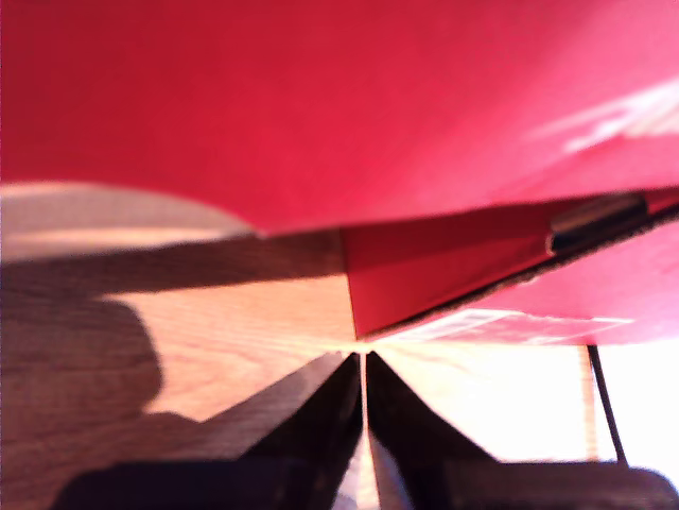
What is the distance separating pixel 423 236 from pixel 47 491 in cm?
10.4

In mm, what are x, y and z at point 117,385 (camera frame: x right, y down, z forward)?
(-54, 28, 112)

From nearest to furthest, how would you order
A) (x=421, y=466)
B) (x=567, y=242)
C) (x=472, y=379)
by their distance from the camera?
(x=421, y=466), (x=567, y=242), (x=472, y=379)

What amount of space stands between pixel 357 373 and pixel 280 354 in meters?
0.033

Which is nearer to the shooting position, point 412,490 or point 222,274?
point 412,490

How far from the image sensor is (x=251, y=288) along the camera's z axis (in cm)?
14.3

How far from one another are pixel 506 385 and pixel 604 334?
2.26 inches

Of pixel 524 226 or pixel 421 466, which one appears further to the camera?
pixel 524 226

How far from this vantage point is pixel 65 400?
105 millimetres

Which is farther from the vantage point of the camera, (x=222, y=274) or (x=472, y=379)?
(x=472, y=379)

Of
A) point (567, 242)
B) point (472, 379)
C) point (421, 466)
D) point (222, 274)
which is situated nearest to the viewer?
point (421, 466)

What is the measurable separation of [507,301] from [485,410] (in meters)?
0.071

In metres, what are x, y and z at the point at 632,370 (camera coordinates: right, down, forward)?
(0.153, 0.057, 0.262)

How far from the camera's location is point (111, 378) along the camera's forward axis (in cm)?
11.2

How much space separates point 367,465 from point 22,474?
85 mm

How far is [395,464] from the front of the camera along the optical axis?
0.085 m

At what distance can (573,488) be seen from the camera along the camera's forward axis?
0.053m

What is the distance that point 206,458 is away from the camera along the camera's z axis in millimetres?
117

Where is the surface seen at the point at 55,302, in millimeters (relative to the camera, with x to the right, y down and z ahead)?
(-68, 9, 111)

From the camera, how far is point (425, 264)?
0.434 ft

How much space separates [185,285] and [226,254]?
0.017m

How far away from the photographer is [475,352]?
0.624 ft

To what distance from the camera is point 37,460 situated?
98 mm
